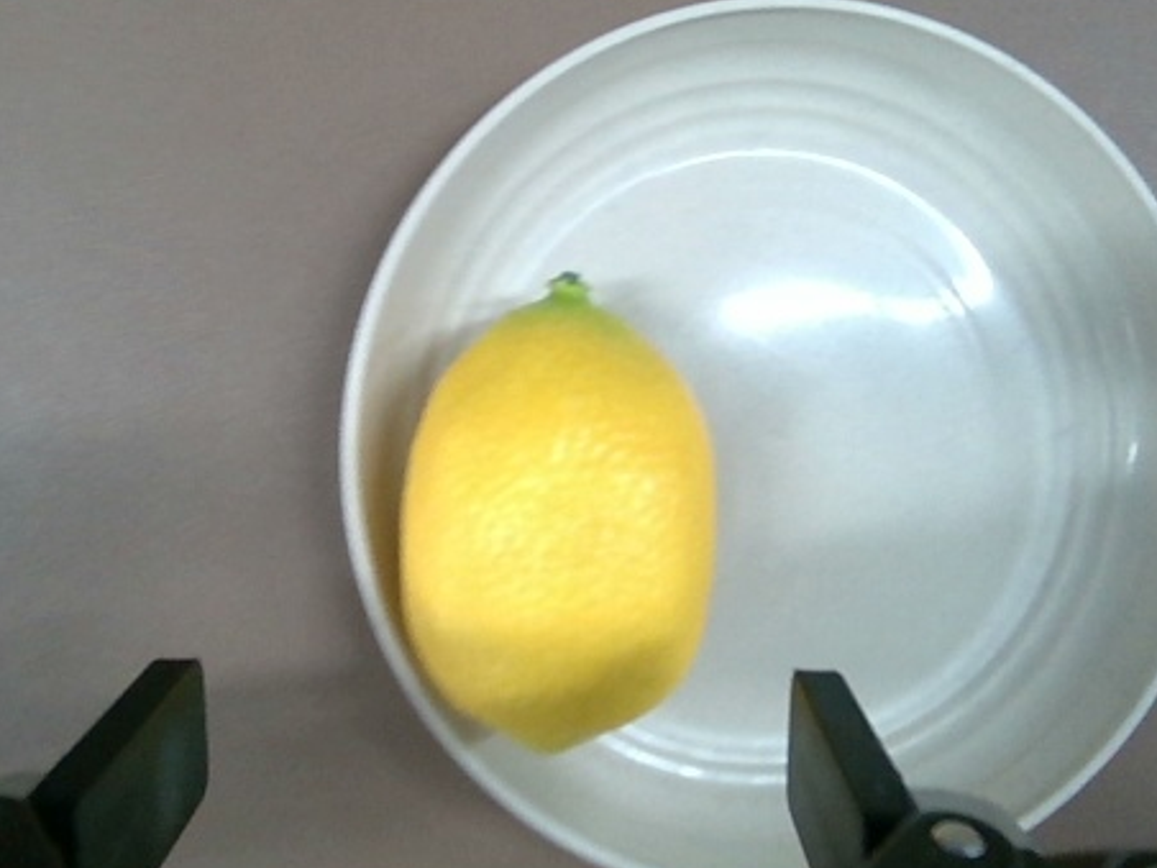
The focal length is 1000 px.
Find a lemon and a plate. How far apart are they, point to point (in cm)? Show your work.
Lemon: at (559, 523), depth ≈ 17.4 cm
Plate: at (963, 485), depth ≈ 23.7 cm
Difference in the image plane ≈ 9.7 cm
Depth difference = 23.7 − 17.4 = 6.3 cm
Distance = √(difference in the image plane² + depth difference²) = √(9.7² + 6.3²) = 11.6 cm
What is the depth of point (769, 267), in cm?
23.4
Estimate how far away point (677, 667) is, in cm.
18.7
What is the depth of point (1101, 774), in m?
0.246
